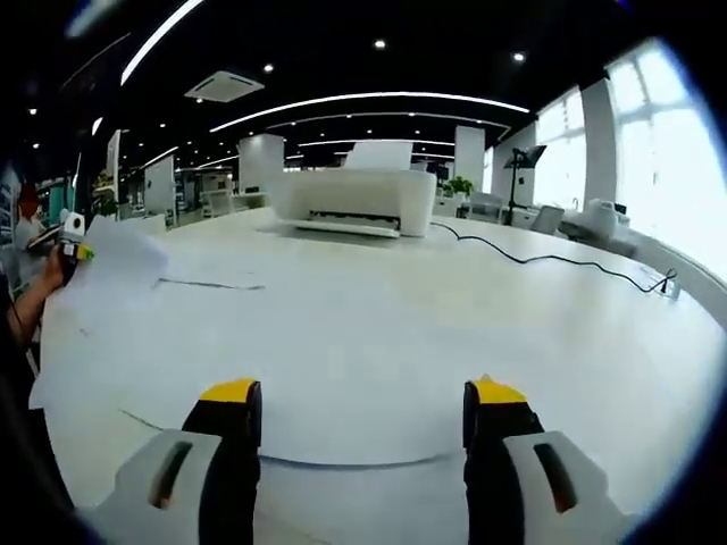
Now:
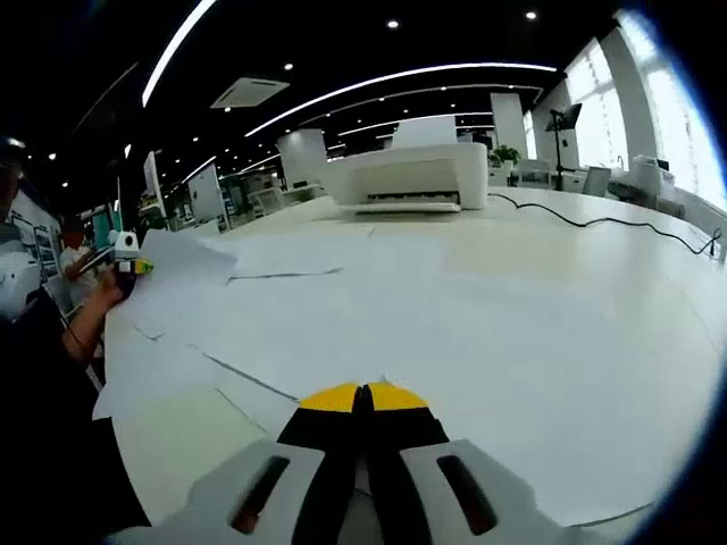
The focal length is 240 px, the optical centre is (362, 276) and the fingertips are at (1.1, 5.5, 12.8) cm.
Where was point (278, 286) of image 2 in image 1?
[207, 295]
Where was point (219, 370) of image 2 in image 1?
[141, 376]
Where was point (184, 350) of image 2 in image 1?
[111, 349]
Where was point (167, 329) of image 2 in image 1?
[98, 325]
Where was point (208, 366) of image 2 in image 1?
[131, 369]
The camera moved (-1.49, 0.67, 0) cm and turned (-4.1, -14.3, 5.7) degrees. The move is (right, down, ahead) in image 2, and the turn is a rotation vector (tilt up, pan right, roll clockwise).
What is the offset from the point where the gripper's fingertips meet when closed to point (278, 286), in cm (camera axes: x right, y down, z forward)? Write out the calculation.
Same point in image 1: (207, 295)
Lens distortion: too large to triangulate
Depth ≈ 26.9 cm
Right of the camera ≈ -9.8 cm
Down from the camera ≈ 1.2 cm
From the fingertips = (right, down, depth) - fingertips = (-9.8, 1.2, 26.9) - (1.1, 5.5, 12.8) = (-10.9, -4.3, 14.1) cm
If I closed now, would that point be between the fingertips? no
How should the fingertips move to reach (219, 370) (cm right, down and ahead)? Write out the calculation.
Same point in image 1: (141, 376)
Lens distortion: too large to triangulate
Depth ≈ 14.7 cm
Right of the camera ≈ -10.7 cm
Down from the camera ≈ 7.1 cm
From the fingertips = (right, down, depth) - fingertips = (-10.7, 7.1, 14.7) - (1.1, 5.5, 12.8) = (-11.8, 1.6, 1.9) cm
If I closed now, would that point be between the fingertips? no
